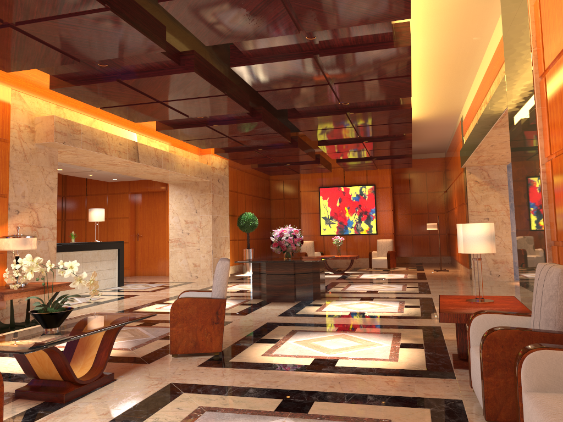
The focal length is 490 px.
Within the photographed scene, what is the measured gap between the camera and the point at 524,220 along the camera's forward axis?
5.47 meters

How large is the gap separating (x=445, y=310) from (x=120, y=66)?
187 inches

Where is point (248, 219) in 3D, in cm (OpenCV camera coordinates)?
(-105, 88, 1531)

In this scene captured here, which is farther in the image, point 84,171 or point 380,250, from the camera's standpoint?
point 380,250

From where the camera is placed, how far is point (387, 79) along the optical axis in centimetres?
666

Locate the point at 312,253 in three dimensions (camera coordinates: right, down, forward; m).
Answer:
(1.08, 2.13, 16.86)

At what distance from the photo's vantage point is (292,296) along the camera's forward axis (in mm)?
8687

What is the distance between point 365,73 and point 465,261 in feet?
26.0

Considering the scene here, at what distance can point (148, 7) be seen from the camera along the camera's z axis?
6.26 m

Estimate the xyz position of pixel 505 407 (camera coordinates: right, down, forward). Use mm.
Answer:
(1361, 1312, 2960)

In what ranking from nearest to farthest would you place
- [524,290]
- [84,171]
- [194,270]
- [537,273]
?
[537,273], [524,290], [84,171], [194,270]

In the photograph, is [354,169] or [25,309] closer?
[25,309]

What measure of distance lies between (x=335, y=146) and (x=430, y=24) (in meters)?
4.88

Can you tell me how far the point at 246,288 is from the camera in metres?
11.2

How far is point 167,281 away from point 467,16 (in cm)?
1006

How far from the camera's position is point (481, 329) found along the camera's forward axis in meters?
3.59

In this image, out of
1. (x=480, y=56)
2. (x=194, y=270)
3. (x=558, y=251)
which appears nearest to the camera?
(x=558, y=251)

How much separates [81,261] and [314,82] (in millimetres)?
7276

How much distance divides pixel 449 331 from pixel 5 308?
6.05 m

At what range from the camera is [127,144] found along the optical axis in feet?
31.4

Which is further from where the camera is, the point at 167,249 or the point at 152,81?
the point at 167,249

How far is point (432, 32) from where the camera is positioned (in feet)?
24.0

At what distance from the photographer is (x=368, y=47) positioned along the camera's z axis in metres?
5.59
